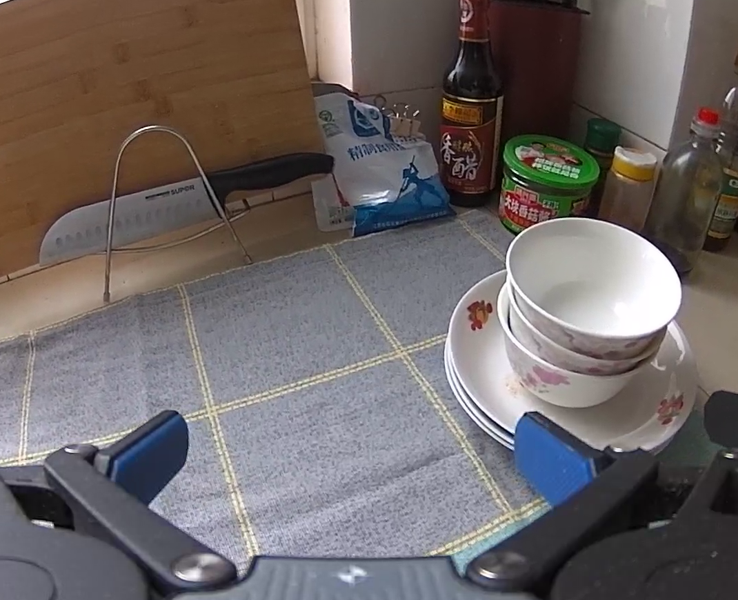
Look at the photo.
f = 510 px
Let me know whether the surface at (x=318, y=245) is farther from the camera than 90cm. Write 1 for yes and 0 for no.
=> 0
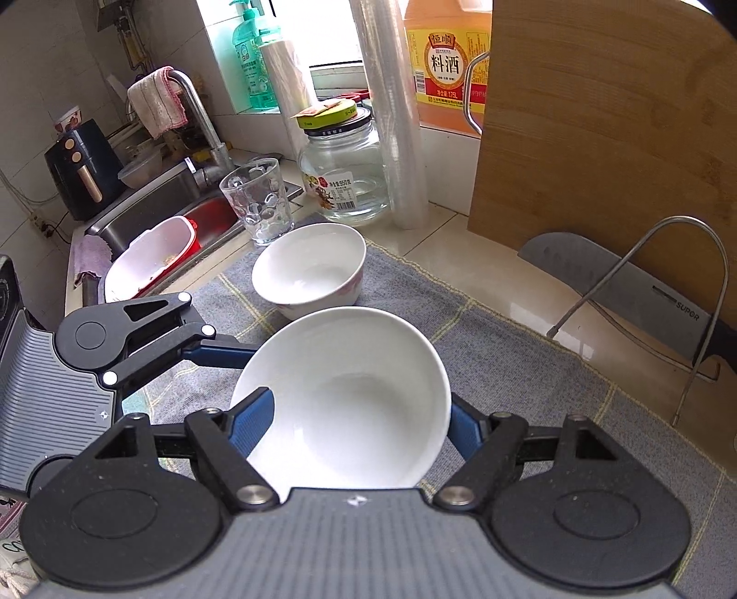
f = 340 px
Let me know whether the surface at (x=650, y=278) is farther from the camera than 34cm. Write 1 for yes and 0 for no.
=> 0
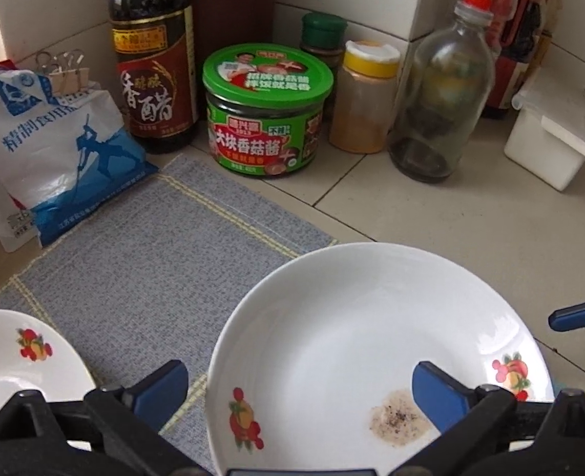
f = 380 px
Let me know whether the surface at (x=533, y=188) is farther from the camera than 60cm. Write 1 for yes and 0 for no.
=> 0
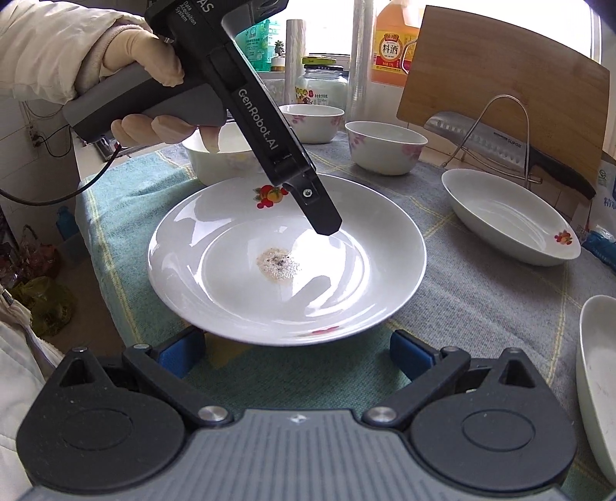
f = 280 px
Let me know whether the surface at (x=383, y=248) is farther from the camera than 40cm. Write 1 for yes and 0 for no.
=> 0
